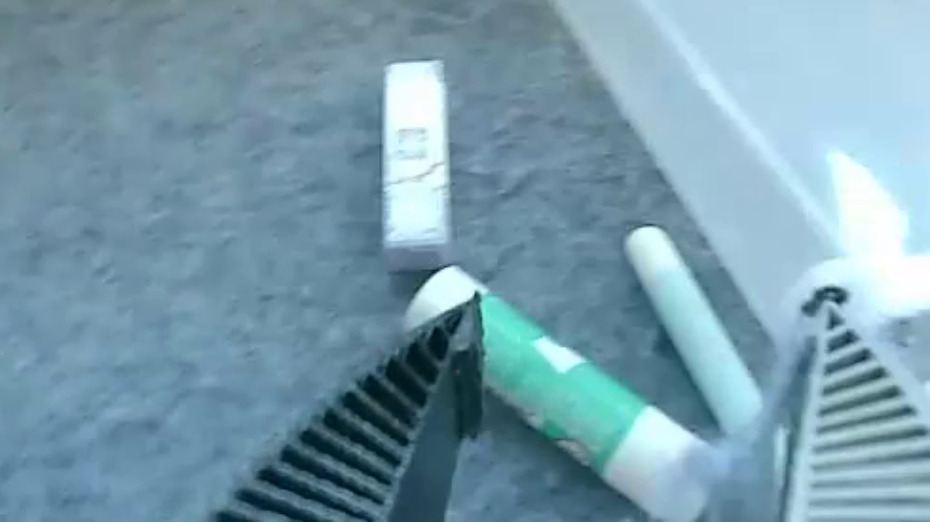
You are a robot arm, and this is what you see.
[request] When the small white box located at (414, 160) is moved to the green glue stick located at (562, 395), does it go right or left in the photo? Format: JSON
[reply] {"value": "right"}
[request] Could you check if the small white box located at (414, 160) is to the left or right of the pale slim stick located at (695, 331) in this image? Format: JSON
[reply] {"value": "left"}
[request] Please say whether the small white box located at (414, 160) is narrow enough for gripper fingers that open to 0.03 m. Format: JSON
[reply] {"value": true}
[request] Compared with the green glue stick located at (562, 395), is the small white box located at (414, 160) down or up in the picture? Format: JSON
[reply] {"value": "up"}
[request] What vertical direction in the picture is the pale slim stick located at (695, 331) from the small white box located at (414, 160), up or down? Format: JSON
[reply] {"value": "down"}
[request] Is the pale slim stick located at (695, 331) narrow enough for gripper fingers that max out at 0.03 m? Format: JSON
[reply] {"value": true}
